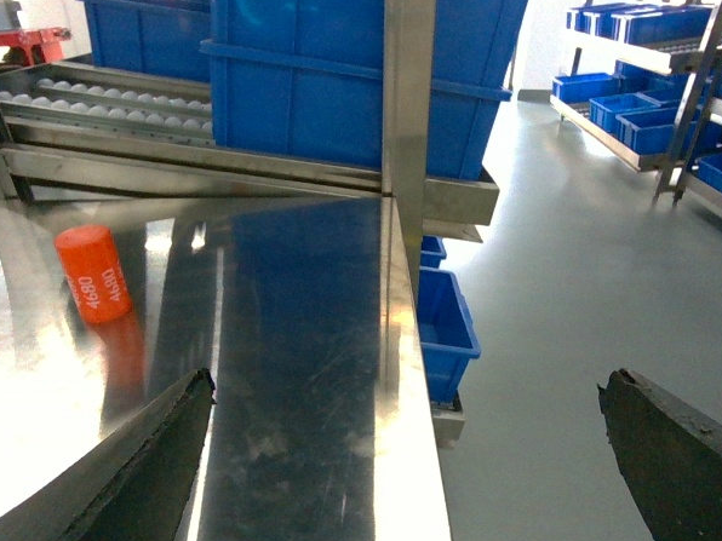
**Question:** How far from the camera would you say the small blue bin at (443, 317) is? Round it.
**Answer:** 133 cm

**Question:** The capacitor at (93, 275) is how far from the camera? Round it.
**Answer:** 44 cm

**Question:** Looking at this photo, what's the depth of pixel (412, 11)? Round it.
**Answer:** 61 cm

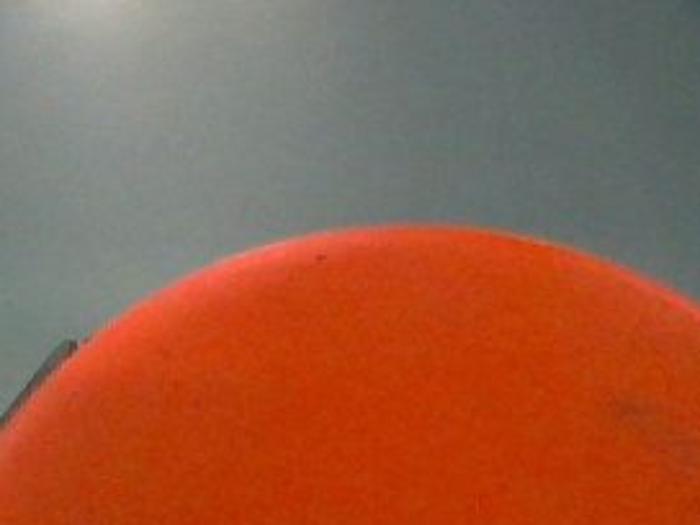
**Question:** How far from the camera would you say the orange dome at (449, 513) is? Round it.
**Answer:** 8 cm

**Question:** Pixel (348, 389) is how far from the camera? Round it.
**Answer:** 8 cm

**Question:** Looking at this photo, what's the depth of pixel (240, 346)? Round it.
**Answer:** 9 cm

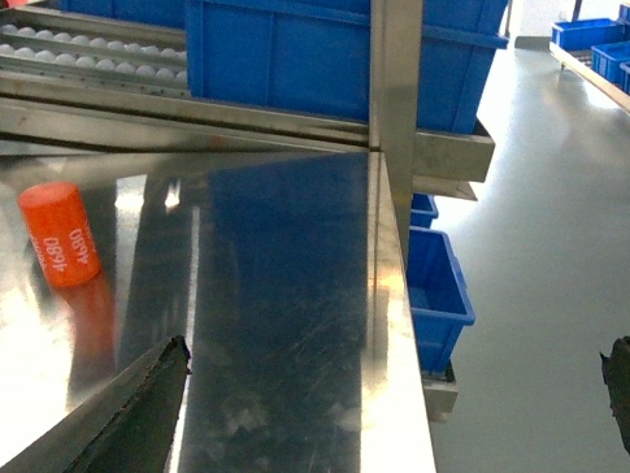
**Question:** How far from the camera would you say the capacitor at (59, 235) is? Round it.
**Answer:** 45 cm

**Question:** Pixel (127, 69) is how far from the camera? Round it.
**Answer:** 98 cm

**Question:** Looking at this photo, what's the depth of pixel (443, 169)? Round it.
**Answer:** 80 cm

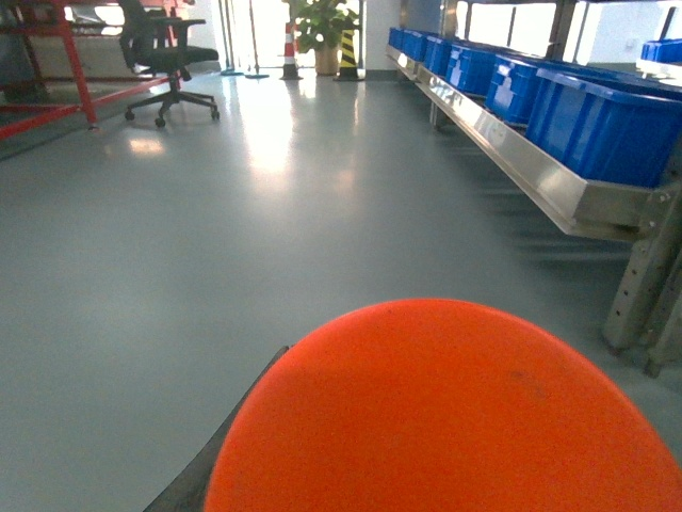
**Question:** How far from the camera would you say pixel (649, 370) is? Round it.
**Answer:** 88 cm

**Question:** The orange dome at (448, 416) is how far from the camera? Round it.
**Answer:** 8 cm

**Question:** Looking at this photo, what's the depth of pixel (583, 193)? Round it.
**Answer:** 78 cm

